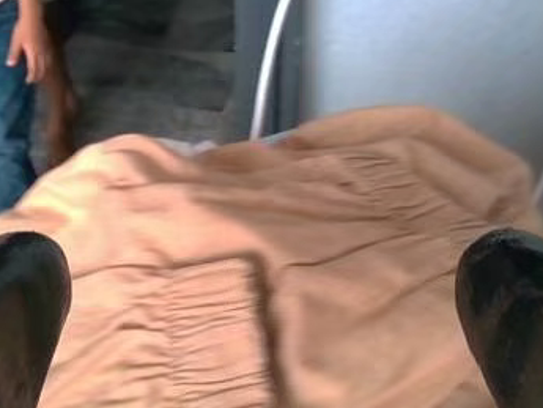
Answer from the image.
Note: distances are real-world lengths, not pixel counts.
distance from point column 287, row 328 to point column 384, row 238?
59 mm
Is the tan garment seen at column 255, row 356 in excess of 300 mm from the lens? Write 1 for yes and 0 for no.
0
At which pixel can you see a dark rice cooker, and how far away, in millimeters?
This photo doesn't show any dark rice cooker.
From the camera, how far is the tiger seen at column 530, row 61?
I don't see any tiger in this image.
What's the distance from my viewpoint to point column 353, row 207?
256 mm
